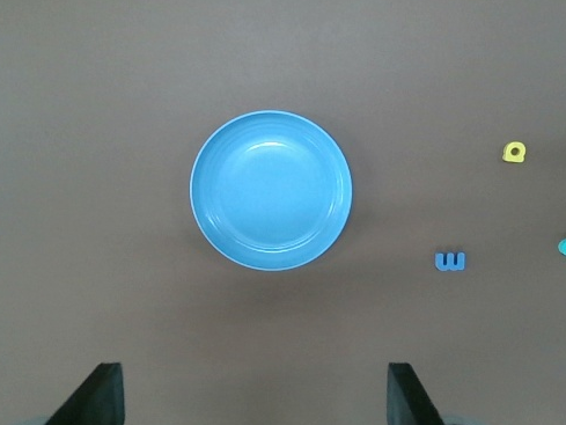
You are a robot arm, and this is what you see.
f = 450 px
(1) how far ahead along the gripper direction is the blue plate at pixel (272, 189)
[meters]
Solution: 0.406 m
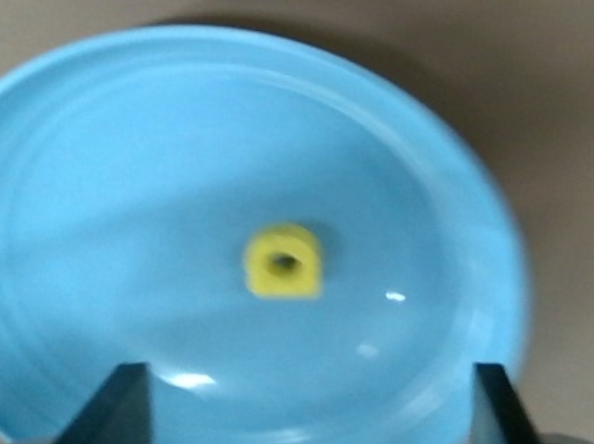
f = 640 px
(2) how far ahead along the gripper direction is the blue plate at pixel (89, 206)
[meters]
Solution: 0.051 m
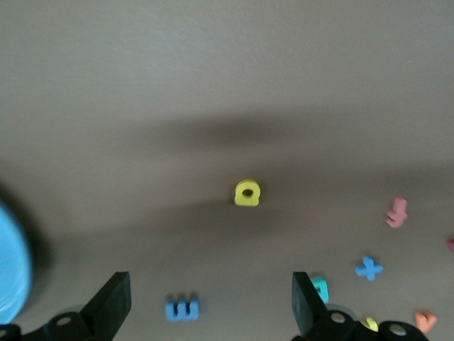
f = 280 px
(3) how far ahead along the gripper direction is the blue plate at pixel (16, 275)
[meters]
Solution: 0.100 m
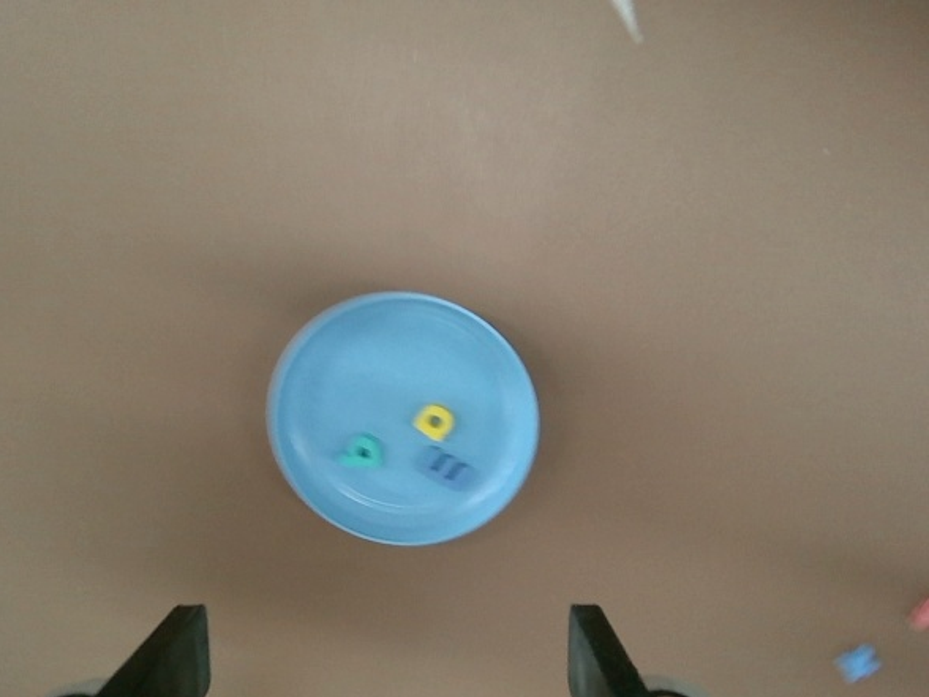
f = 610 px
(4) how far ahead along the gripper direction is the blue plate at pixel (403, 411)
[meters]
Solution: 0.309 m
